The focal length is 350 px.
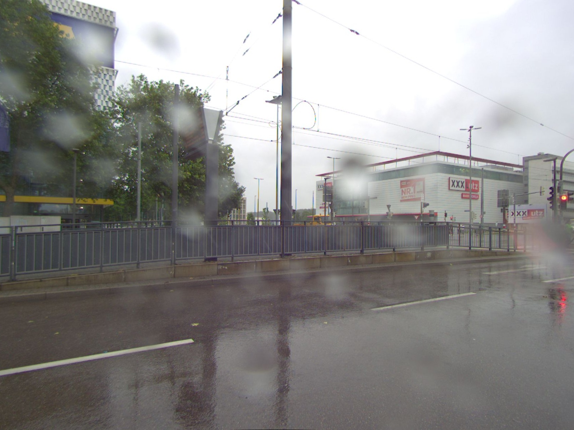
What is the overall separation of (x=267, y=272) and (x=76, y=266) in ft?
13.1

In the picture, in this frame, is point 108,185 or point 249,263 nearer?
point 249,263

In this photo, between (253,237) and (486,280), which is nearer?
(253,237)

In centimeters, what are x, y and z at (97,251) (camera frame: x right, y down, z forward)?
(-376, 70, 690)

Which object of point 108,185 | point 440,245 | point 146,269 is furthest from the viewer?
point 108,185

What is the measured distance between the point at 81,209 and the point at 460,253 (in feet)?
170

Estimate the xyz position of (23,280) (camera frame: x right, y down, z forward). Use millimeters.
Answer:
(-4720, 1121, 6189)

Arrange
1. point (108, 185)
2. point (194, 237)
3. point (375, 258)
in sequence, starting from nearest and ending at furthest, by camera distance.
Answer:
point (194, 237) < point (375, 258) < point (108, 185)

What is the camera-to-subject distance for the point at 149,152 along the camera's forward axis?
3418 centimetres

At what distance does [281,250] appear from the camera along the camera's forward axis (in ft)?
30.2

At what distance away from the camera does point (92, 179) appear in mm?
34744

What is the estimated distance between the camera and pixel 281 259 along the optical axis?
907 cm

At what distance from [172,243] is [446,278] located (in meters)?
9.94

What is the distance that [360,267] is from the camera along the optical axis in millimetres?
9963

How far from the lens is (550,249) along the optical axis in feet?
57.1

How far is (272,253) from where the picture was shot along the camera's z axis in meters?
9.31

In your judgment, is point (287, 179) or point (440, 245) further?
point (440, 245)

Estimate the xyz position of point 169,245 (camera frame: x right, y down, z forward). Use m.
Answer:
(-2.59, 0.64, 7.66)

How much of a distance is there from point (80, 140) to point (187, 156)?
79.8 ft

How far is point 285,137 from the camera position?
9852 millimetres

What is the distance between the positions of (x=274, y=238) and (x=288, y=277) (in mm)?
1103

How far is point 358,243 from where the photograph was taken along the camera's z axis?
10753mm

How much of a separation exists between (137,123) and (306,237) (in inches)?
198
